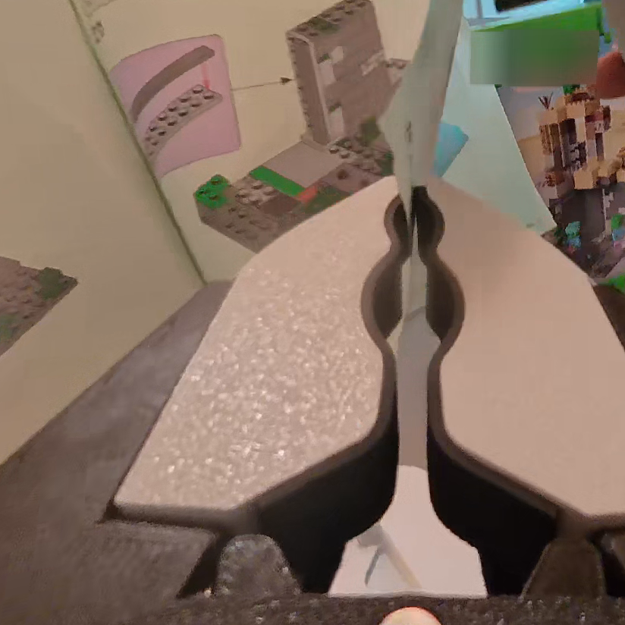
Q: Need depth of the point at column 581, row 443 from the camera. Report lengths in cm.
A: 6.9 cm.
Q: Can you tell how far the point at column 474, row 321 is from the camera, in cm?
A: The point at column 474, row 321 sits about 8.6 cm away.
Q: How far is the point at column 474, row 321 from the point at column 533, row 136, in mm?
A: I get 356 mm.
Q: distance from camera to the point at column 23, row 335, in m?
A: It's about 0.223 m away.
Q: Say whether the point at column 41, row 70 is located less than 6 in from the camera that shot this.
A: no
